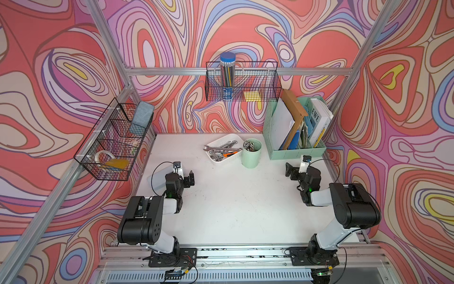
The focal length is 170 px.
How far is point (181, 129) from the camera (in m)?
1.24
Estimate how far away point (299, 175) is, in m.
0.85
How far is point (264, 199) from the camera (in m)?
0.92
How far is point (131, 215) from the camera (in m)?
0.47
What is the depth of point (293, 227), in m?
0.84
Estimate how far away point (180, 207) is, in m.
0.73
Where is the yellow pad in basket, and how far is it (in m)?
(120, 163), 0.685 m
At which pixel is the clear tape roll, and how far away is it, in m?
(96, 160), 0.667 m
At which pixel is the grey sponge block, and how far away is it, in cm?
(143, 114), 82.5 cm
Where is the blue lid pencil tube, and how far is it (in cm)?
(227, 81), 79.3 cm
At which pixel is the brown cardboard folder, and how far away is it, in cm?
(298, 113), 84.6 cm
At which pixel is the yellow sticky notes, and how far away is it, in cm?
(253, 95), 92.2 cm
